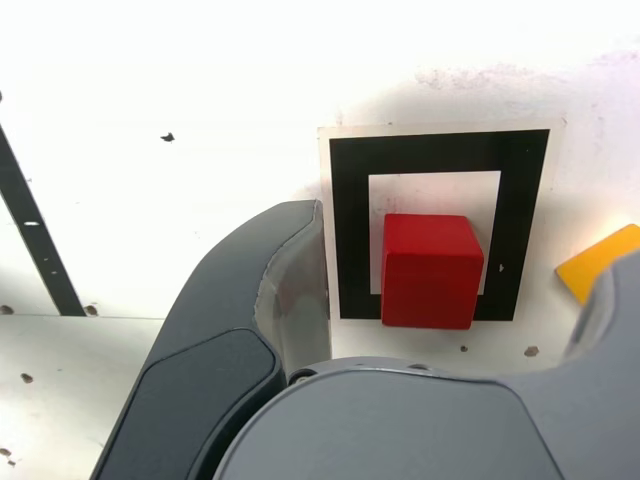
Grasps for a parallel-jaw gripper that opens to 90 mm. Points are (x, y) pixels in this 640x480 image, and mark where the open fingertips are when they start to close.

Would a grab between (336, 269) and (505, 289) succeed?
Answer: Yes

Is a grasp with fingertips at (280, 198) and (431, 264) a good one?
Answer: No

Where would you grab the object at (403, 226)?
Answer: [[360, 256], [487, 261]]

